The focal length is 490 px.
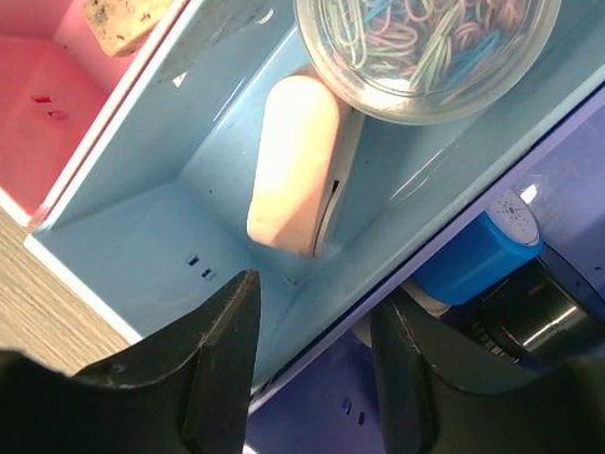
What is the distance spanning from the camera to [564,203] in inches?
6.50

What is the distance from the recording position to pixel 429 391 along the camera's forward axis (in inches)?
2.75

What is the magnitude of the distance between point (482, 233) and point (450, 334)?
0.043 meters

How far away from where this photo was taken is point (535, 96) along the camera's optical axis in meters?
0.112

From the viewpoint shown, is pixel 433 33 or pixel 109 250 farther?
pixel 109 250

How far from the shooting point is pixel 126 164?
0.473 feet

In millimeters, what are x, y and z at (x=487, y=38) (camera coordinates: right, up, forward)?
(44, 45, 114)

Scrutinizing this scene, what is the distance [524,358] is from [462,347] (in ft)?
0.222

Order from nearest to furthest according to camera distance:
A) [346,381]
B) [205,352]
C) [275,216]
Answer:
1. [205,352]
2. [275,216]
3. [346,381]

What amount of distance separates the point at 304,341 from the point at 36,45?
0.151 m

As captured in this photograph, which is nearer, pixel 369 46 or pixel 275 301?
pixel 369 46

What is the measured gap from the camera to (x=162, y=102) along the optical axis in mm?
133

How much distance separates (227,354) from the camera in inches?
3.97

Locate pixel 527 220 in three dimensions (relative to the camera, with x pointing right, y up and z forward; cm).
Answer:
(6.6, 0.2, 14.0)

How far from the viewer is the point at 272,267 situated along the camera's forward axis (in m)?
0.197

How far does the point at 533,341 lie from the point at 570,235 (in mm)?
50

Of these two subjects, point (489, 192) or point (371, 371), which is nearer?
point (489, 192)

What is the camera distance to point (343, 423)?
15.8 cm

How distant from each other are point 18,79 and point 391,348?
0.149 meters

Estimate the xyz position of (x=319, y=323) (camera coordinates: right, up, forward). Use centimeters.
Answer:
(0.5, -2.5, 12.6)

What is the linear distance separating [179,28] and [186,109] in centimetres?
4.2

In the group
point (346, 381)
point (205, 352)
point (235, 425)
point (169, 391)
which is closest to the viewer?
point (169, 391)

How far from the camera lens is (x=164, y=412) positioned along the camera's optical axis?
6.2 centimetres
